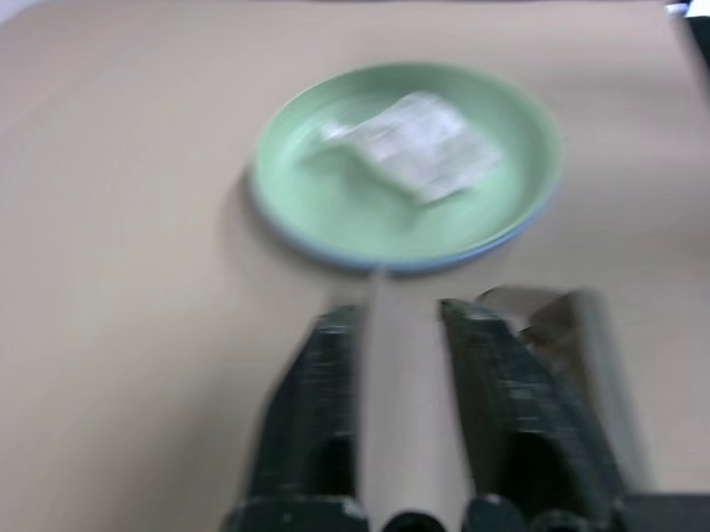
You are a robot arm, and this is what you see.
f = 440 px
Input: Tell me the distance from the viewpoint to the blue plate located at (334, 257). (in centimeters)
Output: about 22.7 centimeters
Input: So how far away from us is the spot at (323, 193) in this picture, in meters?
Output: about 0.269 meters
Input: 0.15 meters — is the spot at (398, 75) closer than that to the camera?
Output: no
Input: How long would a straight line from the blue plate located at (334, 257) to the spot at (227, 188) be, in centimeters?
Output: about 10.6 centimeters
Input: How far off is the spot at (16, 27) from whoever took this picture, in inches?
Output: about 18.4 inches
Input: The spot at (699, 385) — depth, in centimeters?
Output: about 19.0 centimeters
